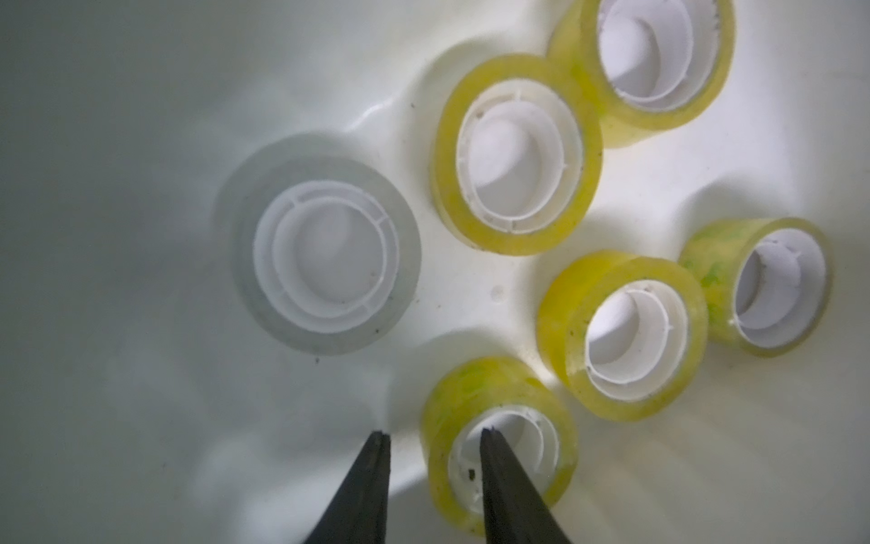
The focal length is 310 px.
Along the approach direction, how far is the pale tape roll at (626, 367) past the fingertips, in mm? 22 mm
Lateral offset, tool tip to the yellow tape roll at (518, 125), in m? right by 0.027 m
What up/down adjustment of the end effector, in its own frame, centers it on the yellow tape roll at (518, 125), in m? up by 0.083 m
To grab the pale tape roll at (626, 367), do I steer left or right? right
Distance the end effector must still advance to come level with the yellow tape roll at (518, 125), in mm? 43 mm
